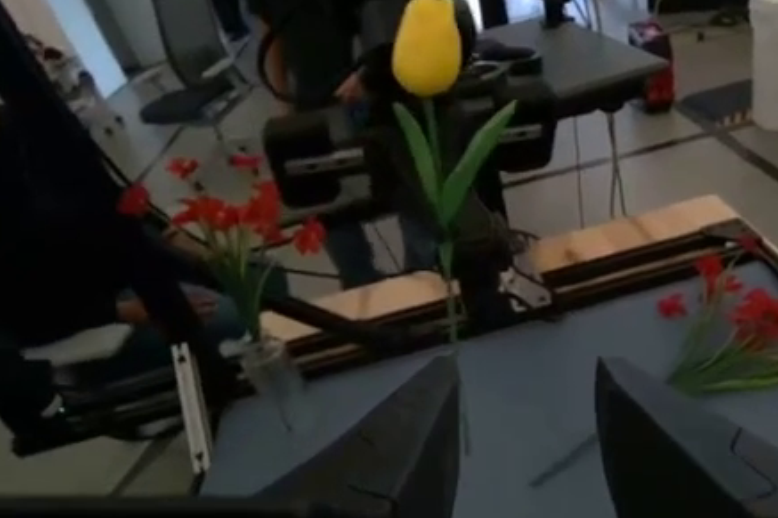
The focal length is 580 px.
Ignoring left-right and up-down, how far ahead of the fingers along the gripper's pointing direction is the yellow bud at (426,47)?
about 23.4 centimeters
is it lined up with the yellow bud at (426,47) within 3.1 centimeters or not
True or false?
false
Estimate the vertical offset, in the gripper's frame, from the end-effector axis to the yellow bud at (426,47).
6.4 centimeters up
